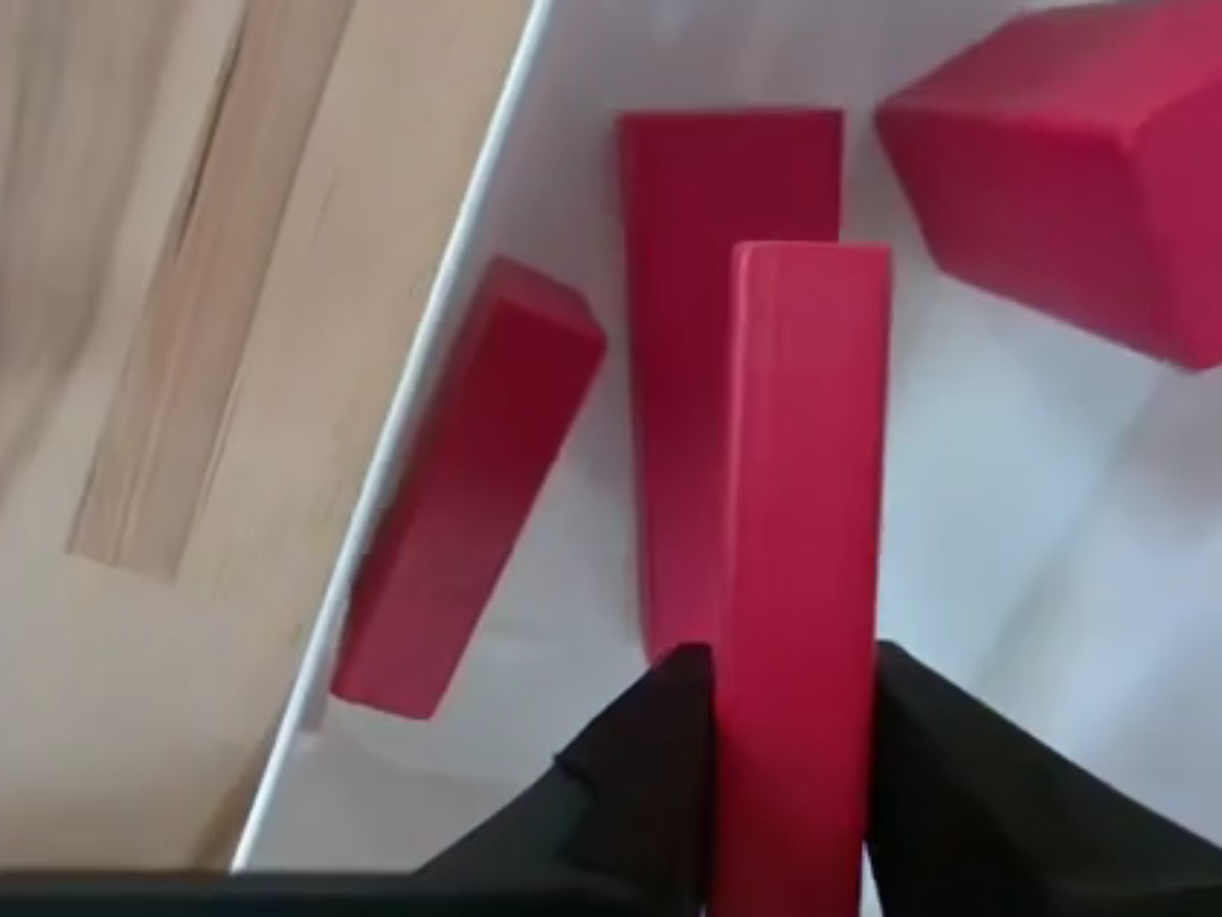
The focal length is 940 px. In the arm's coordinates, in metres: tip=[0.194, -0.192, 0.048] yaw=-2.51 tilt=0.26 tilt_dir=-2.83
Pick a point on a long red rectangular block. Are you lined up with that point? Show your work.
Long red rectangular block: pixel (802, 549)
Going straight down, the gripper lands at: (694, 523)
Error right in the picture ≈ -0.007 m (measured parallel to the ground, though from here the point appears right of the landing spot)
Error up in the picture ≈ 0.028 m (measured parallel to the ground, though from here the point appears below the landing spot)
Picture right, in the arm's axes = (cos(yaw), sin(yaw)) = (cos(-2.51), sin(-2.51)) = (-0.807, -0.590)
Picture up, in the arm's axes = (-sin(yaw), cos(yaw)) = (0.590, -0.807)
Move = error right × picture right + error up × picture up = -0.007 × (-0.807, -0.590) + 0.028 × (0.590, -0.807) = (0.022, -0.018) m
Target = tip + move = (0.194, -0.192) + (0.022, -0.018) = (0.216, -0.210) m
Length of the move = √(0.022² + (-0.018)²) = 0.028 m
Lined up (within 0.02 m)? 0.028 ≥ 0.02, so no
